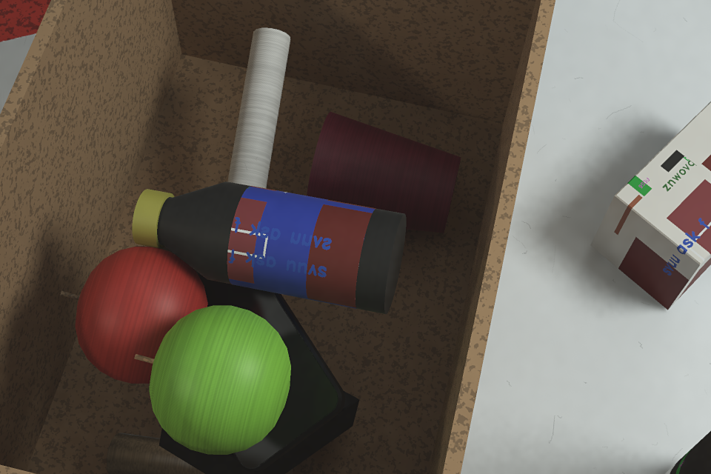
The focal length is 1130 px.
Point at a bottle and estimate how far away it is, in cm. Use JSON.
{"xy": [279, 242], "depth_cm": 56.5}
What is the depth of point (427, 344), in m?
0.750
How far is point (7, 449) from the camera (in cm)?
66.3
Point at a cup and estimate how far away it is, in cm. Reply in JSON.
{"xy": [383, 172], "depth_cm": 72.6}
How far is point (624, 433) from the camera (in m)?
0.730
